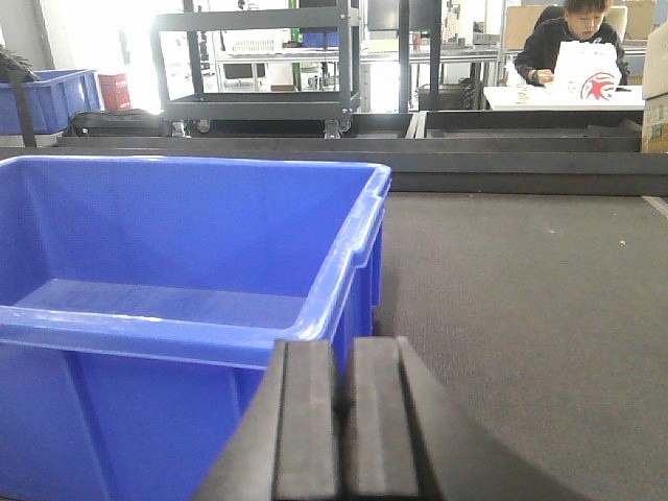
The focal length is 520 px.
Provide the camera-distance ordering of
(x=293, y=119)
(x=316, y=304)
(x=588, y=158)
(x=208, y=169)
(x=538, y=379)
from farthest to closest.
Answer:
(x=293, y=119)
(x=588, y=158)
(x=208, y=169)
(x=538, y=379)
(x=316, y=304)

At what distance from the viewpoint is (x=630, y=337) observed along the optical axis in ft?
1.76

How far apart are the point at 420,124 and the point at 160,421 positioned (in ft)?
5.16

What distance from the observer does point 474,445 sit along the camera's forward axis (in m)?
0.08

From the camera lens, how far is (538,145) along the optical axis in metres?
1.20

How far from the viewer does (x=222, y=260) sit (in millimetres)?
624

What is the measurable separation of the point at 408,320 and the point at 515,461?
51.5 cm

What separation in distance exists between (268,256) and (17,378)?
12.82 inches

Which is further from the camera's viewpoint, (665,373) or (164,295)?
(164,295)

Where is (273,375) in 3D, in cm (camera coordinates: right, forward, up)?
(-1.2, 10.0, -2.8)

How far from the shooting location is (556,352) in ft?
1.70

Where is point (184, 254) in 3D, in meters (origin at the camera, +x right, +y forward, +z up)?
(-0.186, 0.631, -0.029)

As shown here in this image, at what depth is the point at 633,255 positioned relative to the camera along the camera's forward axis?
71.8 centimetres

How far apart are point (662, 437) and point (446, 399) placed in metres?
0.42

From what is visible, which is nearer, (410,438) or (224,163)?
(410,438)

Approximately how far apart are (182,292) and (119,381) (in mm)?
349

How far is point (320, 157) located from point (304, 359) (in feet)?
3.04

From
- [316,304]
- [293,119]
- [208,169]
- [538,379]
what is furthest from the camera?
[293,119]

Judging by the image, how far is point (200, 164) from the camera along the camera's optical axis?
1.916 feet

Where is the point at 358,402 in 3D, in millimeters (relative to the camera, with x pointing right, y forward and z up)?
(4, 91, -31)

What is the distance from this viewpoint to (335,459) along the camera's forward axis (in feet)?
0.26

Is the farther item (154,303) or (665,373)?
(154,303)

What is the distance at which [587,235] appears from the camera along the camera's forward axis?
2.579 feet
